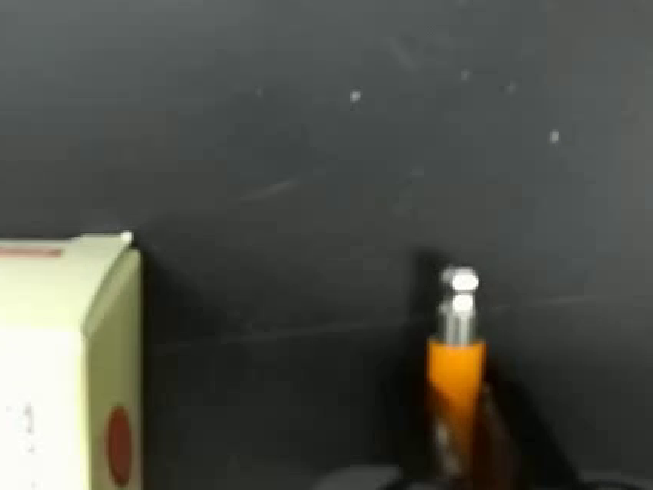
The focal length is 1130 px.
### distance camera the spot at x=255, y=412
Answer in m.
0.18 metres

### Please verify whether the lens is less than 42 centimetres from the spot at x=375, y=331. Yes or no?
Yes

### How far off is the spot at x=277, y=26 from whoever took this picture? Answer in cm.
16 centimetres

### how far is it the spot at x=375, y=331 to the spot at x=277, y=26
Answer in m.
0.05 metres

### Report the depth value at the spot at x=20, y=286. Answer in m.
0.14 metres

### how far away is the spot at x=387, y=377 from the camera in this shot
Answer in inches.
7 inches

